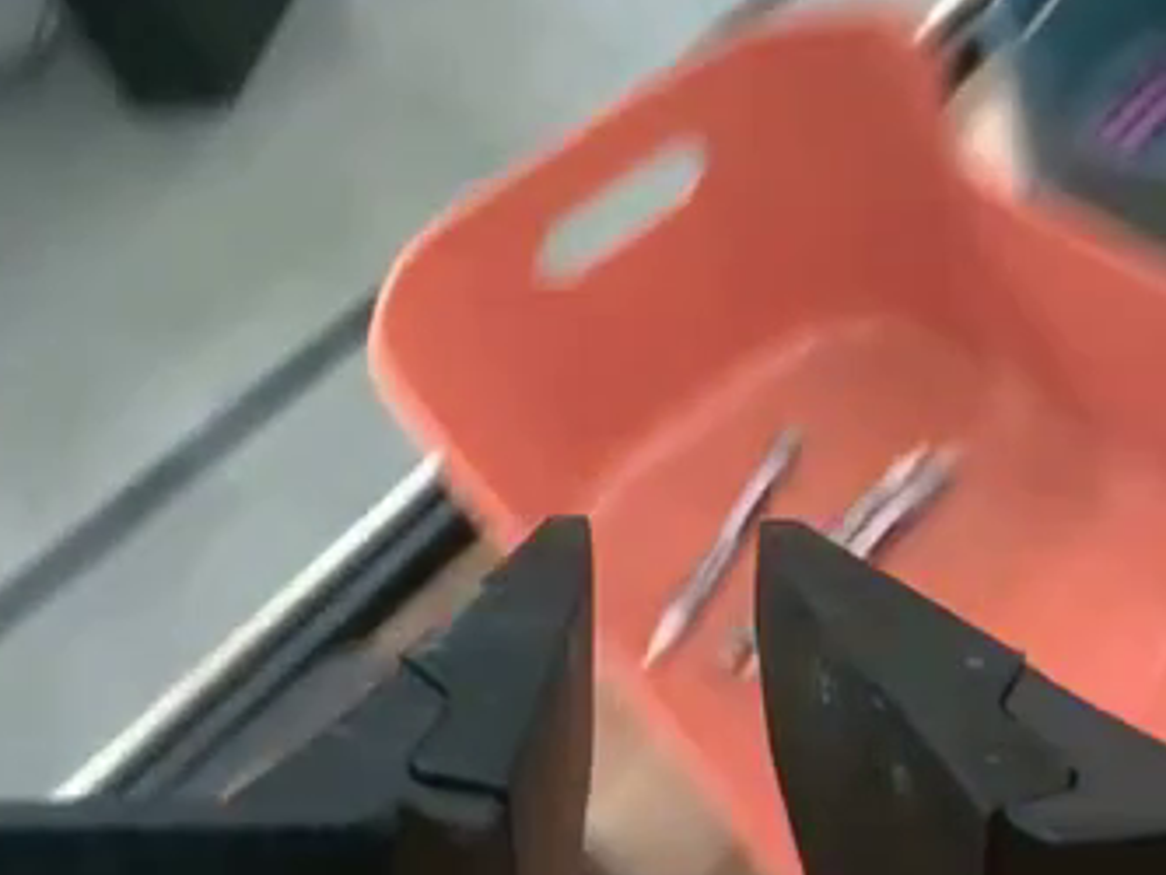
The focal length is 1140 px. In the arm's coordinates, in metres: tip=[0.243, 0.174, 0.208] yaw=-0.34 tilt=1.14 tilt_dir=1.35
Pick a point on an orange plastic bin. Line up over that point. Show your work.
Orange plastic bin: pixel (1090, 554)
Where the gripper would land: below the picture
Error right in the picture ≈ 0.089 m
Error up in the picture ≈ 0.127 m
Picture right, in the arm's axes = (cos(yaw), sin(yaw)) = (cos(-0.34), sin(-0.34)) = (0.943, -0.333)
Picture up, in the arm's axes = (-sin(yaw), cos(yaw)) = (0.333, 0.943)
Move = error right × picture right + error up × picture up = 0.089 × (0.943, -0.333) + 0.127 × (0.333, 0.943) = (0.126, 0.090) m
New position = tip + move = (0.243, 0.174) + (0.126, 0.090) = (0.369, 0.264) m
Length of the move = √(0.126² + 0.090²) = 0.155 m
Lined up before moving (within 0.02 m)? 0.155 ≥ 0.02, so no
